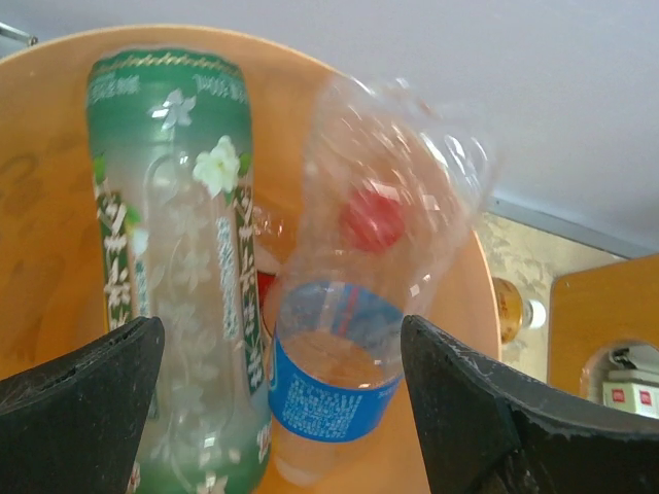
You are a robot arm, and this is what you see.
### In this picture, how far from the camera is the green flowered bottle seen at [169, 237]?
approximately 152 mm

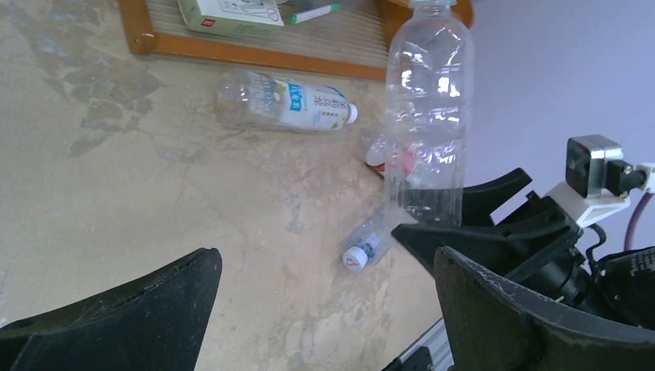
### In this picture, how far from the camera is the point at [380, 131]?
approximately 649 mm

